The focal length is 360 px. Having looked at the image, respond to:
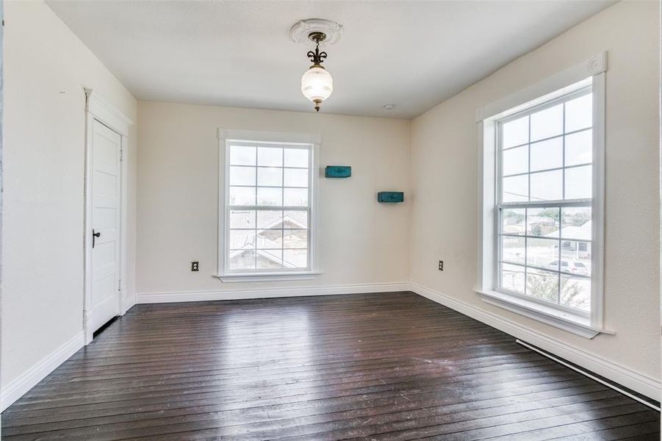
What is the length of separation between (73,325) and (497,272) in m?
3.81

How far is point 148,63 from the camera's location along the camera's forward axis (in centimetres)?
328

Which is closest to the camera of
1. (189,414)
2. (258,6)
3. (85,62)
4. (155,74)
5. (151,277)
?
(189,414)

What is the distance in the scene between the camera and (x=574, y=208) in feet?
9.09

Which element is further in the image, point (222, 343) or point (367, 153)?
point (367, 153)

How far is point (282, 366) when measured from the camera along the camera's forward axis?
263cm

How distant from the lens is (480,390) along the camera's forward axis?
230cm

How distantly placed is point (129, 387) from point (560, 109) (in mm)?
3795

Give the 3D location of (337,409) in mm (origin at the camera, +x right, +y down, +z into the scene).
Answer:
(39, 1107, 2088)

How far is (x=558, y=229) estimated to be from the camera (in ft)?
9.55

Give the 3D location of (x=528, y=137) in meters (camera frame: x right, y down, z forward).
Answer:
(1.79, -0.75, 3.21)

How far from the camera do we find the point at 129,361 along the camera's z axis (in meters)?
2.68

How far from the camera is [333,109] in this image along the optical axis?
461 centimetres

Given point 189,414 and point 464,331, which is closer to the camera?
point 189,414

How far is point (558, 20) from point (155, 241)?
4.51m

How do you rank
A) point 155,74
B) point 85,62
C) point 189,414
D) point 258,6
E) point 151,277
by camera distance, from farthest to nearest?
point 151,277 → point 155,74 → point 85,62 → point 258,6 → point 189,414

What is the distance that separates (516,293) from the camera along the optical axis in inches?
132

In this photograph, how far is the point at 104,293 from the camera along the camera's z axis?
3443 mm

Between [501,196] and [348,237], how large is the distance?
2069 mm

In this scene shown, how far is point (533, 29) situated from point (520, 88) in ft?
1.81

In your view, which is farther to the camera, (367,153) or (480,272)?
(367,153)

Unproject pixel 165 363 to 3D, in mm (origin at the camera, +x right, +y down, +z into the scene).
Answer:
(-1237, 1070, 2660)

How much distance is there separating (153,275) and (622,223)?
4.60 metres
